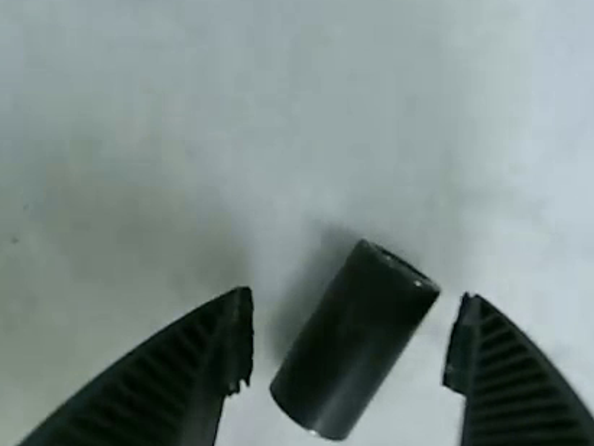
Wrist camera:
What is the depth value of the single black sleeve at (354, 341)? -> 4.7 inches
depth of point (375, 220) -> 5.0 inches
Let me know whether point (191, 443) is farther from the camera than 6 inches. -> no
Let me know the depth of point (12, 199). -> 4.8 inches
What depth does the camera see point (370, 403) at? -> 5.4 inches
